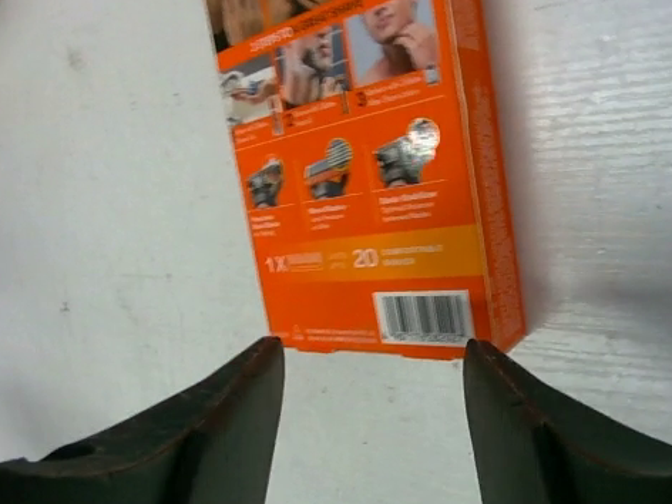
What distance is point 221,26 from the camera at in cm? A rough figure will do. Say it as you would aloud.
Twenty-one centimetres.
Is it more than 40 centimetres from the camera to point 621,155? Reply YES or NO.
NO.
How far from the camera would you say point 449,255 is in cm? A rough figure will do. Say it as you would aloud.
Seventeen centimetres.
